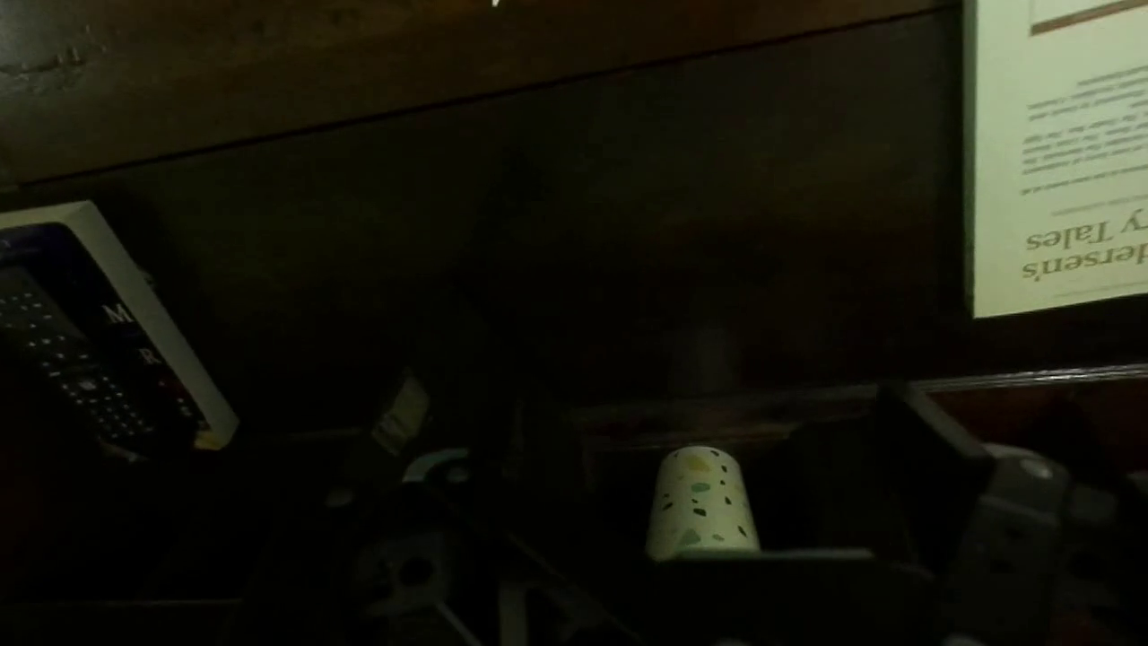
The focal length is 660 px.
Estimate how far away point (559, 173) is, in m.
0.363
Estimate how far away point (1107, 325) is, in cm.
37.7
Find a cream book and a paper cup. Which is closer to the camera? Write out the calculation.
Cream book: pixel (1054, 50), depth ~ 28.9 cm
Paper cup: pixel (700, 514), depth ~ 40.9 cm
Compare the depths: 28.9 < 40.9
Answer: cream book
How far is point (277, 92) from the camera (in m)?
0.355
